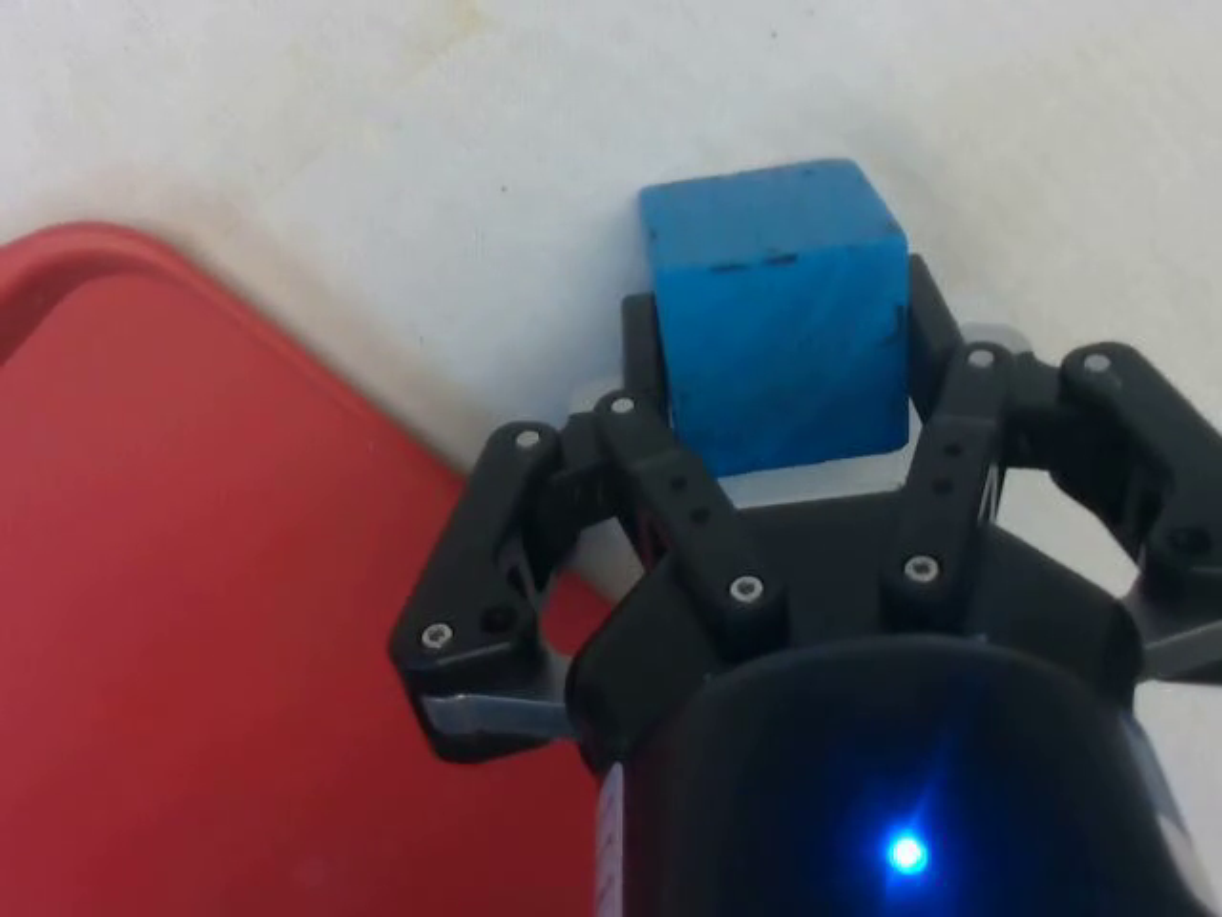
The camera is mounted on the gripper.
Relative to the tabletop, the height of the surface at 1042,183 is 0.000 m.
